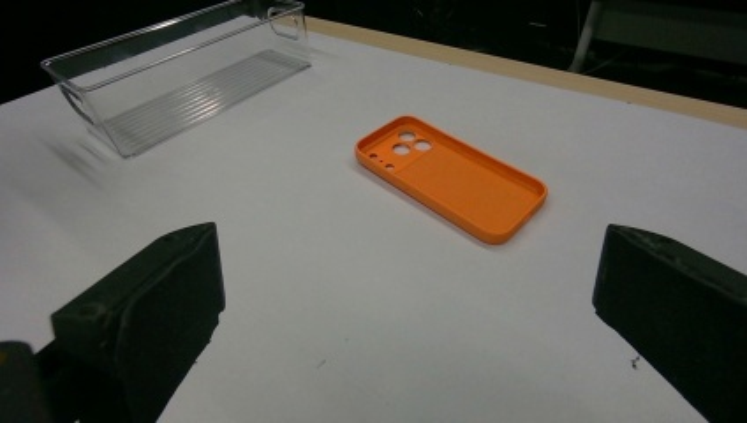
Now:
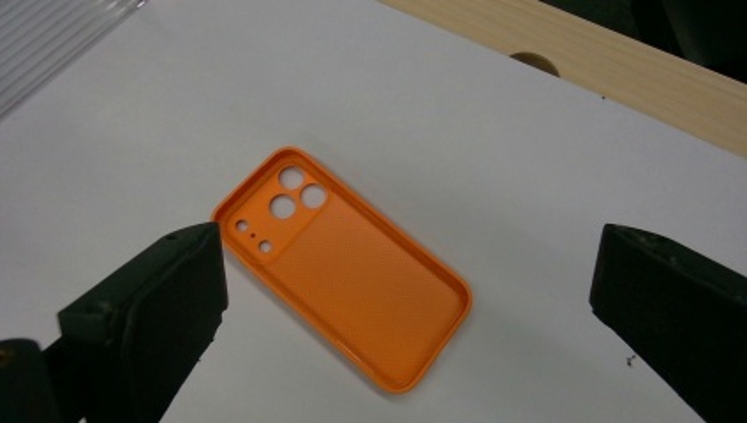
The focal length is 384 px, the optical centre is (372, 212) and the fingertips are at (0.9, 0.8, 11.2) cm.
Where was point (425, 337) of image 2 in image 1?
[512, 213]
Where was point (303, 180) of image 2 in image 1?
[415, 137]
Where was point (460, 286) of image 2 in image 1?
[537, 185]
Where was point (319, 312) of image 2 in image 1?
[430, 199]
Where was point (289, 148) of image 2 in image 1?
[408, 116]
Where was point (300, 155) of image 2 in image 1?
[415, 121]
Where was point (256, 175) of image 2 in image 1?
[384, 129]
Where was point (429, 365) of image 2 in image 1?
[515, 229]
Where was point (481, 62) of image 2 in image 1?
[536, 87]
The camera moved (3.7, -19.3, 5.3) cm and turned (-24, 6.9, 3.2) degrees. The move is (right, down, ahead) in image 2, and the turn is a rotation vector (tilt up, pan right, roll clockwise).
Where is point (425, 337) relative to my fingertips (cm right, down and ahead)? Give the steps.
Same point in image 1: (512, 213)
Lens distortion: small
Corrected for the turn = (512, 213) rotated by (24, -6.9, -3.2) degrees = (467, 38)
Disparity in y = 38 − 337 = -299 px
Pixels from centre = 38 − 212 = -174 px
Depth = (focal length × move down − pixels from centre × move ahead) ÷ disparity = (384 × (-19.3) − (-174) × 5.3) ÷ (-299) = (-7411.2 − (-922.2)) ÷ (-299) = -6489 ÷ (-299) = 21.7 cm
Right of the camera = (x − centre x) × depth ÷ focal length = (425 − 372) × 21.7 ÷ 384 = 3.0 cm
Down from the camera = (y − centre y) × depth ÷ focal length = (337 − 212) × 21.7 ÷ 384 = 7.1 cm
Offset = (right, down, depth) − fingertips = (3.0, 7.1, 21.7) − (0.9, 0.8, 11.2) = (2.1, 6.3, 10.5) cm
If I closed now, would that point be between the fingertips? no
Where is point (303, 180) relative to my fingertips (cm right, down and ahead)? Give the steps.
Same point in image 1: (415, 137)
Lens distortion: small
Corrected for the turn = (415, 137) rotated by (24, -6.9, -3.2) degrees = (362, -58)
Disparity in y = -58 − 180 = -238 px
Pixels from centre = -58 − 212 = -270 px
Depth = (focal length × move down − pixels from centre × move ahead) ÷ disparity = (384 × (-19.3) − (-270) × 5.3) ÷ (-238) = (-7411.2 − (-1431)) ÷ (-238) = -5980.2 ÷ (-238) = 25.1 cm
Right of the camera = (x − centre x) × depth ÷ focal length = (303 − 372) × 25.1 ÷ 384 = -4.5 cm
Down from the camera = (y − centre y) × depth ÷ focal length = (180 − 212) × 25.1 ÷ 384 = -2.1 cm
Offset = (right, down, depth) − fingertips = (-4.5, -2.1, 25.1) − (0.9, 0.8, 11.2) = (-5.4, -2.9, 13.9) cm
If I closed now, would that point be between the fingertips? no
